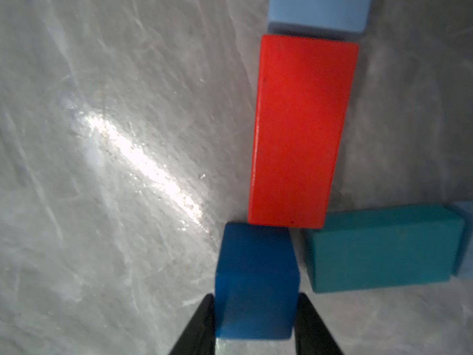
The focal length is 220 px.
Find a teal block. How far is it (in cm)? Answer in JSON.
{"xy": [373, 248], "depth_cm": 9.2}
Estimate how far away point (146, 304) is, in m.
0.119
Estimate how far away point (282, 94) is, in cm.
7.1
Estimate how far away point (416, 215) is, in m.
0.095
